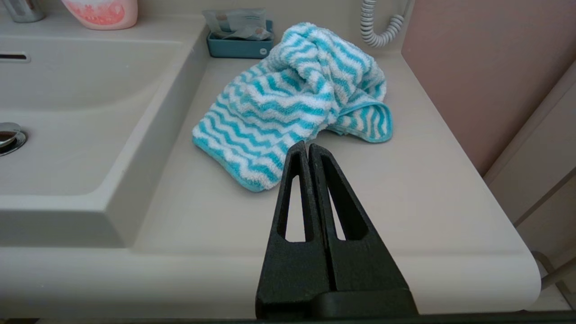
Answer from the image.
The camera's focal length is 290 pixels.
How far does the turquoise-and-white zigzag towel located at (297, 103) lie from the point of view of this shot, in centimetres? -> Looks like 30.1 centimetres.
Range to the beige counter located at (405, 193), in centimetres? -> Estimated at 32.3 centimetres.
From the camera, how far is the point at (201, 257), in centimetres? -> 26.4 centimetres or so.
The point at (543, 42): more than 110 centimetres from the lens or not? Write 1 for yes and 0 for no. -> 0
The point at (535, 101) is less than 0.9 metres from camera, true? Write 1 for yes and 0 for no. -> 1
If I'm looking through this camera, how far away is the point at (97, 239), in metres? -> Estimated at 0.258 metres.
